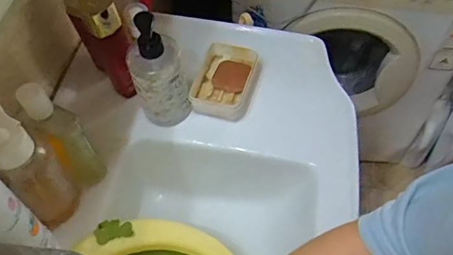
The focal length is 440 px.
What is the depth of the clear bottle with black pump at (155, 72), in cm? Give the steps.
Endpoints: (138, 4), (172, 126)
Real span ≈ 17.0 cm
Span in pixels = √((172 - 138)² + (126 - 4)²) = 127 px
Depth = focal length × real span / span in pixels = 440 × 17.0 / 127 = 58.9 cm
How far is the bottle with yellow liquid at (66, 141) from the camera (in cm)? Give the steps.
Endpoints: (25, 83), (98, 183)
Real span ≈ 15.3 cm
Span in pixels = √((98 - 25)² + (183 - 83)²) = 124 px
Depth = focal length × real span / span in pixels = 440 × 15.3 / 124 = 54.3 cm
